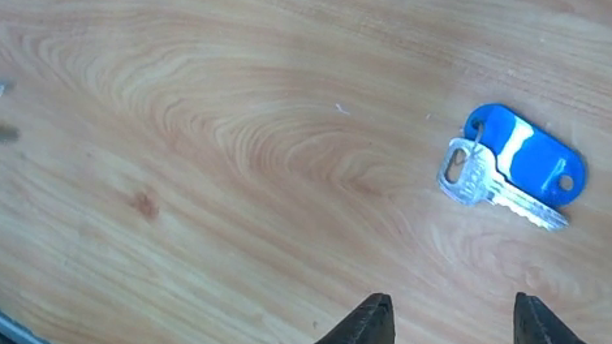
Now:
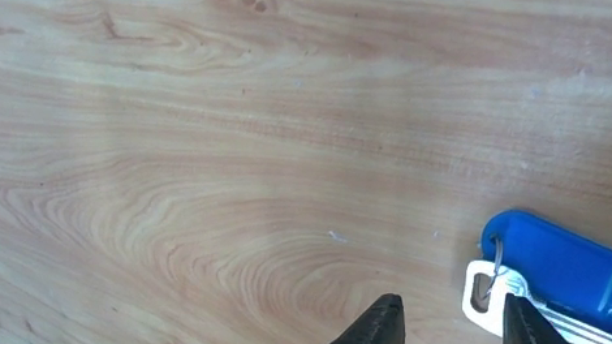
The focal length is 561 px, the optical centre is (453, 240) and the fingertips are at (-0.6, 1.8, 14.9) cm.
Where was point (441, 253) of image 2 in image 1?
[428, 133]
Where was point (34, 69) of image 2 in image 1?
out of view
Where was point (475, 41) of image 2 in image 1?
out of view
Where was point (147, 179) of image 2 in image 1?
[167, 34]
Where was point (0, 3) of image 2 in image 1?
out of view
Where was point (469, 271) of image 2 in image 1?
[450, 147]
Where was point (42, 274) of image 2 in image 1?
[10, 111]
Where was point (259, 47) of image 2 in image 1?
out of view
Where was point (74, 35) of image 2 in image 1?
out of view
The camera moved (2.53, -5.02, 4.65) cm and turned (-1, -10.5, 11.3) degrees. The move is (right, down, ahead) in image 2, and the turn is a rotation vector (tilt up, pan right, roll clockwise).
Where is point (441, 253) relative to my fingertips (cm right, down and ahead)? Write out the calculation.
Match in image 1: (428, 133)
Lens distortion: small
With the camera's turn undone = (428, 133) rotated by (1, 10.5, -11.3) degrees = (509, 119)
Parallax in y = 119 - 253 = -134 px
Pixels from centre = 119 - 240 = -121 px
Depth = (focal length * move down - pixels from centre * move ahead) / parallax = (561 * (-5.02) - (-121) * 4.65) / (-134) = (-2816.22 - (-562.65)) / (-134) = -2253.57 / (-134) = 16.8 cm
Right of the camera = (x - centre x) * depth / focal length = (441 - 453) * 16.8 / 561 = -0.4 cm
Down from the camera = (y - centre y) * depth / focal length = (253 - 240) * 16.8 / 561 = 0.4 cm
From the fingertips = (right, down, depth) - fingertips = (-0.4, 0.4, 16.8) - (-0.6, 1.8, 14.9) = (0.2, -1.4, 1.9) cm
Is that point where the fingertips would close? no
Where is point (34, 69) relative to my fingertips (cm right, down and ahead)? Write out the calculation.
Match in image 1: out of view, so can't triangulate
Estimated depth ≈ 23.4 cm
Right of the camera ≈ -17.8 cm
Down from the camera ≈ -7.2 cm
From the fingertips = (right, down, depth) - fingertips = (-17.8, -7.2, 23.4) - (-0.6, 1.8, 14.9) = (-17.2, -9.0, 8.5) cm
Is that point where the fingertips would close? no
